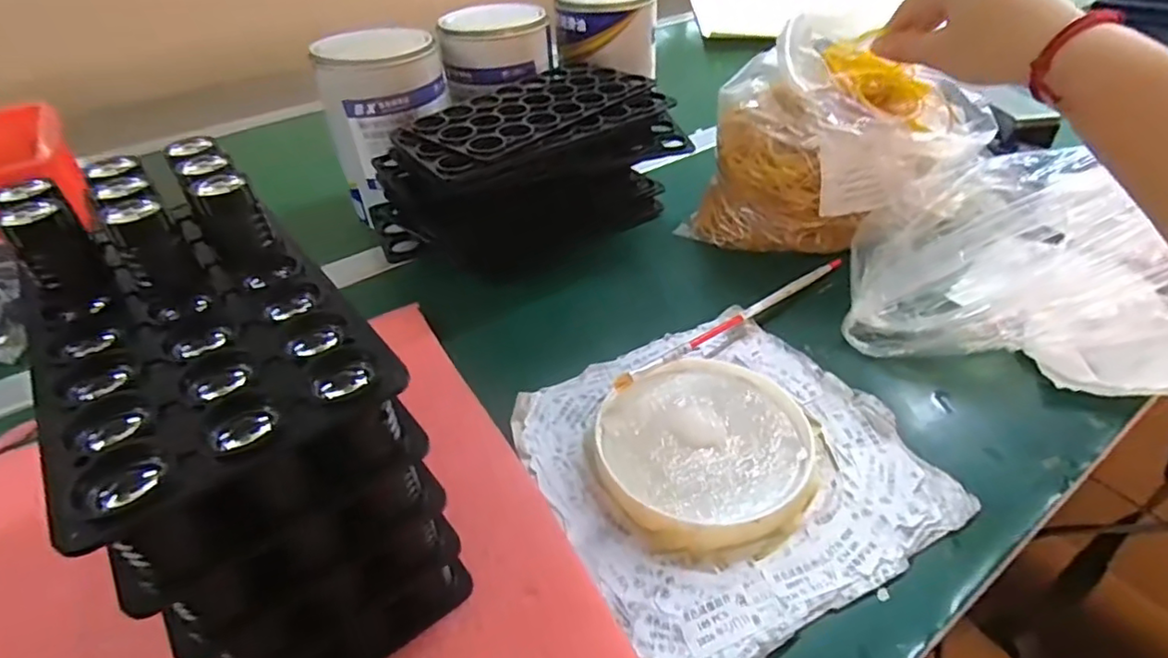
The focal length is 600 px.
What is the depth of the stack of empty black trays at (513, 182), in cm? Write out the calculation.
Edge pixels: (387, 209), (675, 104)
Physical size ≈ 25.0 cm
Size in pixels = sqrt((675 - 387)^2 + (209 - 104)^2) = 307 px
Depth = focal length * physical size / size in pixels = 600 * 25.0 / 307 = 48.9 cm
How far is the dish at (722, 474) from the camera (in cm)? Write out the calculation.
Edge pixels: (591, 461), (818, 461)
Physical size ≈ 12.8 cm
Size in pixels = 818 - 591 = 227 px
Depth = focal length * physical size / size in pixels = 600 * 12.8 / 227 = 33.8 cm
